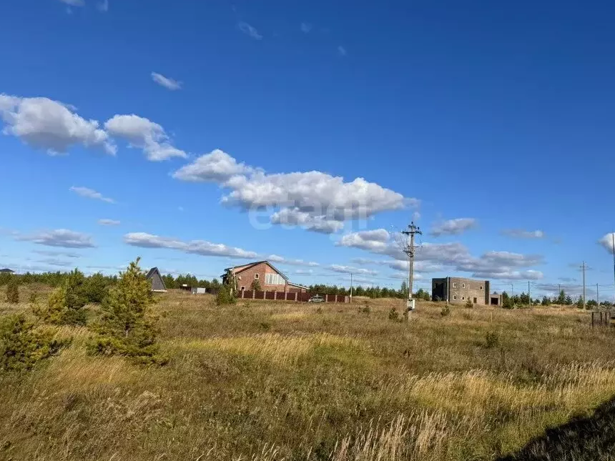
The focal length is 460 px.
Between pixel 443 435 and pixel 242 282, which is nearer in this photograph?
pixel 443 435

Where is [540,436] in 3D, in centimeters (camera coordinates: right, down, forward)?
(389, 344, 773)

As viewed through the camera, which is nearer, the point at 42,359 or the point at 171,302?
the point at 42,359

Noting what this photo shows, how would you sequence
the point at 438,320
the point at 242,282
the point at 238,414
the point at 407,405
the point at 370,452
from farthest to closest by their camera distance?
1. the point at 242,282
2. the point at 438,320
3. the point at 407,405
4. the point at 238,414
5. the point at 370,452

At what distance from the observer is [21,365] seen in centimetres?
857

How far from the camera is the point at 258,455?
607 centimetres

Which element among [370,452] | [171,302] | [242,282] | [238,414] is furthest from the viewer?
[242,282]

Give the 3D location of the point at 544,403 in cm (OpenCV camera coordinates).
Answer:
(502, 367, 978)

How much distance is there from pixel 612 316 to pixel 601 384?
4380 cm

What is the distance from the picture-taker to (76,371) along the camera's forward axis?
9.05 m

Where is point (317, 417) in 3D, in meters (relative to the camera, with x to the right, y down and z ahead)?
(0.17, 3.26, 8.09)

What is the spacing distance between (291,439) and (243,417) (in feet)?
3.24

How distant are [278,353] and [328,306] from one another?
35523mm

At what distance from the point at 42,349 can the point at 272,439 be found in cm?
521

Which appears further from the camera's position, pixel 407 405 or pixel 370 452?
pixel 407 405

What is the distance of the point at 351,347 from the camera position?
1597 cm

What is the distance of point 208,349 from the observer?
13419 mm

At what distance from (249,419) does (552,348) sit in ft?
53.6

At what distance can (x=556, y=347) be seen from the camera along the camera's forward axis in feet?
64.3

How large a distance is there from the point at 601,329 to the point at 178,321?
27364mm

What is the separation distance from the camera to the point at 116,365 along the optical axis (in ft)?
32.0

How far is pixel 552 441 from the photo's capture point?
741cm

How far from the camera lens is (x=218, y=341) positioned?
1467cm
